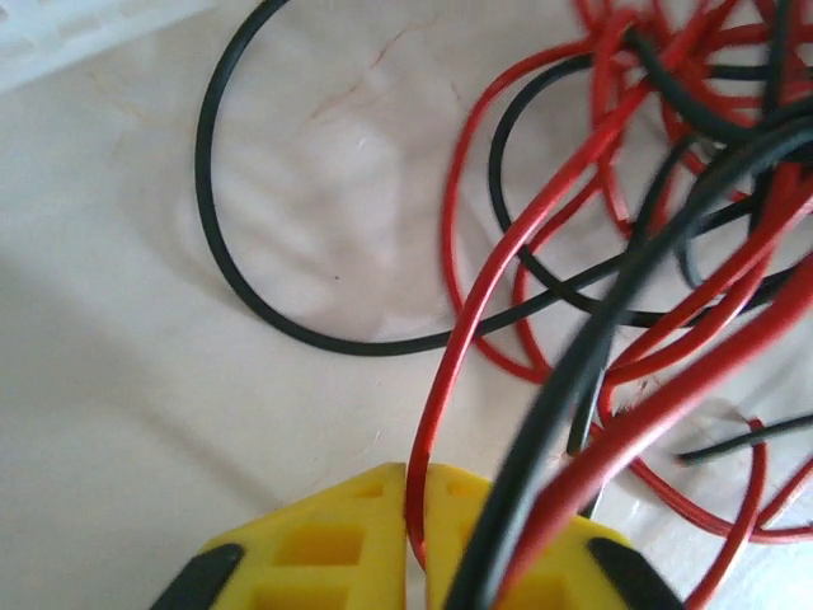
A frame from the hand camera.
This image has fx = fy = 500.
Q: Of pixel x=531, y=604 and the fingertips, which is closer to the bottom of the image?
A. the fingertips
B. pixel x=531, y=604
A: B. pixel x=531, y=604
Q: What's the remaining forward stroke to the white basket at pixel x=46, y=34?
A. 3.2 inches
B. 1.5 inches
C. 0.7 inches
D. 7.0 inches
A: B. 1.5 inches
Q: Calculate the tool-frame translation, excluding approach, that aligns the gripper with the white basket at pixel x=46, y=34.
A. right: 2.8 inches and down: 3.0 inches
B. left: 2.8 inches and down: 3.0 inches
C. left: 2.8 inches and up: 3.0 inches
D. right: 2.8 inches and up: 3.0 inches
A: C. left: 2.8 inches and up: 3.0 inches
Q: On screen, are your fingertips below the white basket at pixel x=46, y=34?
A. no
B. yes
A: B. yes
